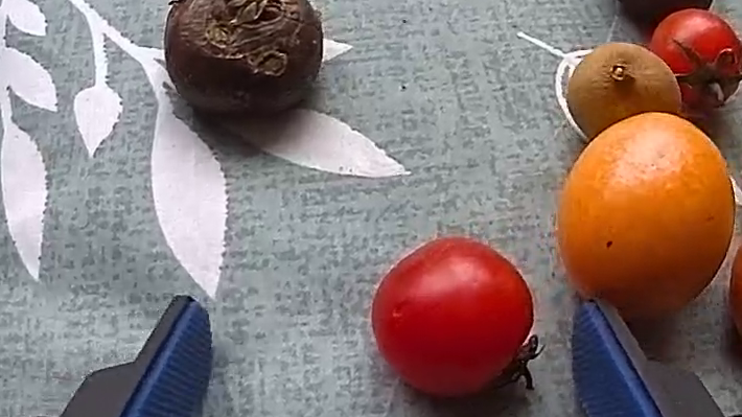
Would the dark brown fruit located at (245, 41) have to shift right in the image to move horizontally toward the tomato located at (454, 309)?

yes

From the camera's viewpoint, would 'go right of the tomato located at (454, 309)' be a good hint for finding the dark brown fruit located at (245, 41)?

no

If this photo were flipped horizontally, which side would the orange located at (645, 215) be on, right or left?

left

